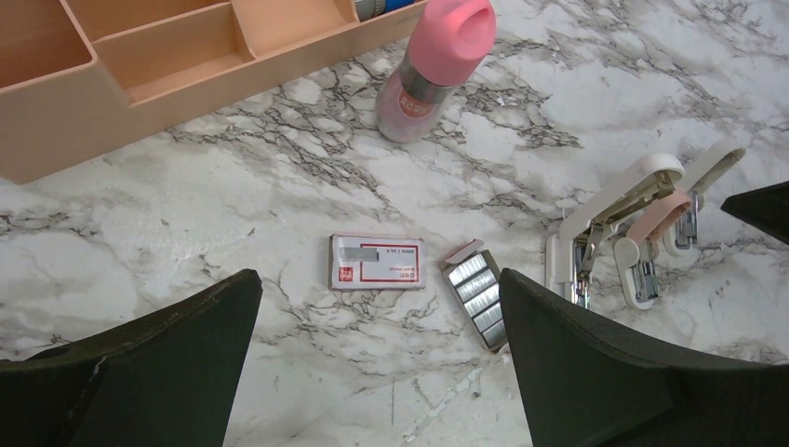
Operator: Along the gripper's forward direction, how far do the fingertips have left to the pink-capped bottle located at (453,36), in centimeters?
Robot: 12.4 cm.
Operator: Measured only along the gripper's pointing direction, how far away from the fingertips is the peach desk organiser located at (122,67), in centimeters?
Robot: 15.3 cm.
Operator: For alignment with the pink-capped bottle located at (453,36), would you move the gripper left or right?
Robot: Right.
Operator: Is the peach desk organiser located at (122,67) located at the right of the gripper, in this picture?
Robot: No.
